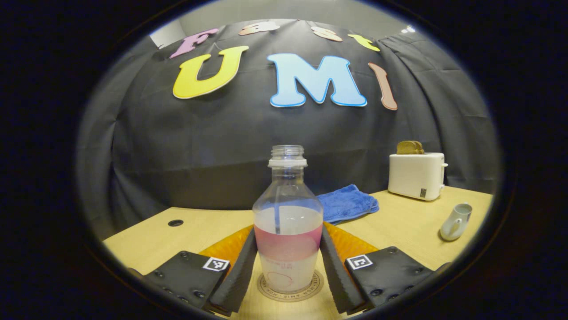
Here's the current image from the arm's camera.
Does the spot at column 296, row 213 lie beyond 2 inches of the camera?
yes
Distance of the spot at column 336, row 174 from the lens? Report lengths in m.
0.472 metres
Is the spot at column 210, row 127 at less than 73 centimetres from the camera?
yes
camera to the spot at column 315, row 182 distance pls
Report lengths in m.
0.470 metres
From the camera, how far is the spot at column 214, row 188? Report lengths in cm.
44.7 centimetres
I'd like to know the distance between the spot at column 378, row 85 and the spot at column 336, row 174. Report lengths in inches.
20.9 inches
